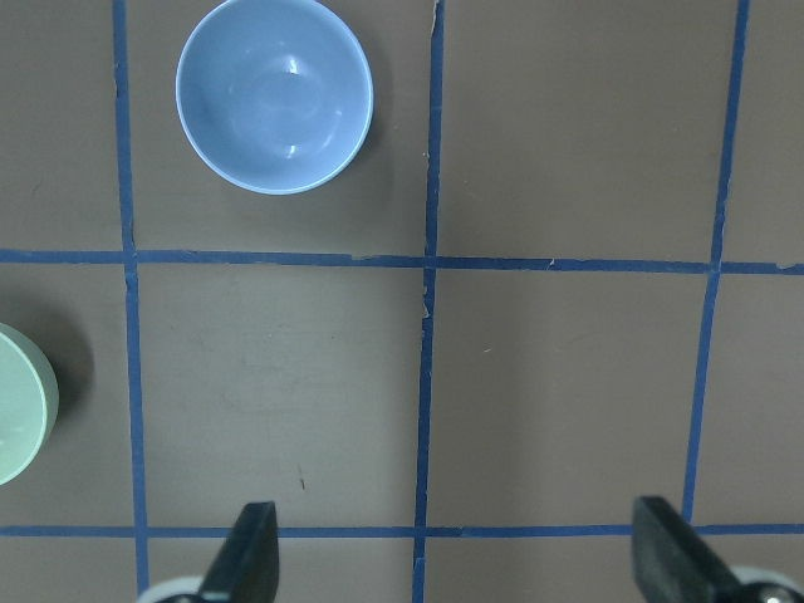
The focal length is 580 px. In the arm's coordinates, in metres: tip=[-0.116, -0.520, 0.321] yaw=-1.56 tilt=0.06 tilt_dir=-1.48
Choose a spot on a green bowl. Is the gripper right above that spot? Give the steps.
Green bowl: pixel (29, 390)
Going straight down, the gripper lands at: (401, 330)
Error right in the picture ~ -0.298 m
Error up in the picture ~ -0.039 m
Picture right, in the arm's axes = (cos(yaw), sin(yaw)) = (cos(-1.56), sin(-1.56)) = (0.011, -1.000)
Picture up, in the arm's axes = (-sin(yaw), cos(yaw)) = (1.000, 0.011)
Move = error right * picture right + error up * picture up = -0.298 * (0.011, -1.000) + (-0.039) * (1.000, 0.011) = (-0.042, 0.298) m
Target = tip + move = (-0.116, -0.520) + (-0.042, 0.298) = (-0.158, -0.222) m
Length of the move = sqrt((-0.042)**2 + 0.298**2) = 0.301 m
Lined up (within 0.02 m)? 0.301 >= 0.02, so no
